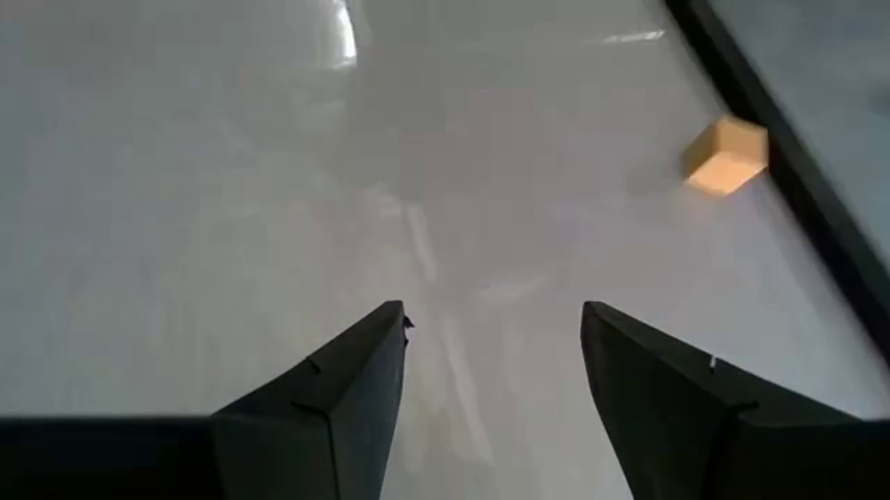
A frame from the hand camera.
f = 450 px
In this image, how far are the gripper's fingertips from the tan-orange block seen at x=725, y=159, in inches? The tan-orange block seen at x=725, y=159 is 9.1 in away.
